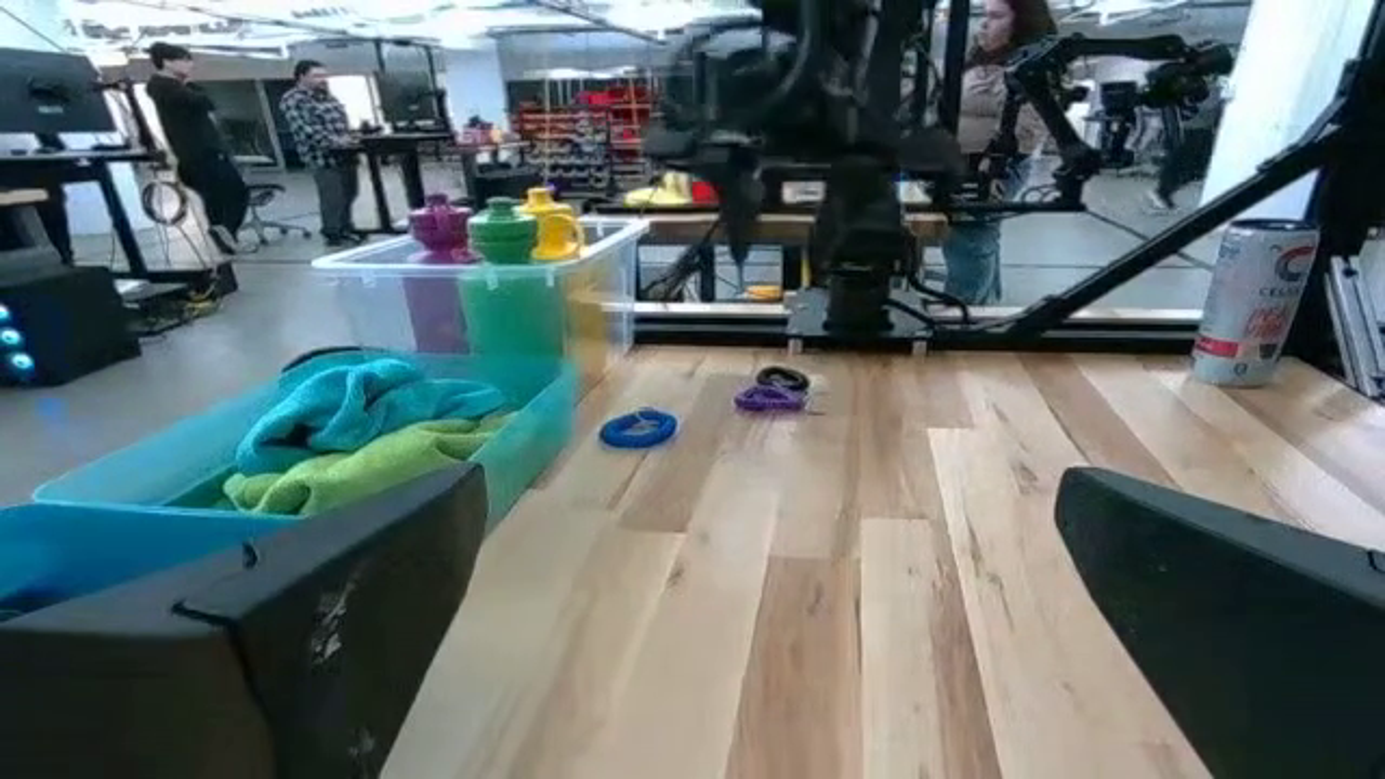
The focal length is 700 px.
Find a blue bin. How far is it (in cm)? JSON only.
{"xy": [165, 474], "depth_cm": 44.5}
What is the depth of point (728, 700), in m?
0.319
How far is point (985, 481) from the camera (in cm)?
49.7
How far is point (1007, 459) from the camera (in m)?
0.524
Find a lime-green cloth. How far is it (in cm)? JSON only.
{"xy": [330, 479], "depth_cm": 39.8}
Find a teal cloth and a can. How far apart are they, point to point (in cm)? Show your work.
Teal cloth: pixel (349, 403), depth ≈ 44.9 cm
Can: pixel (1267, 252), depth ≈ 61.4 cm
Difference in the image plane ≈ 74.0 cm
Depth difference = 61.4 − 44.9 = 16.5 cm
Straight-line distance = √(difference in the image plane² + depth difference²) = √(74.0² + 16.5²) = 75.8 cm
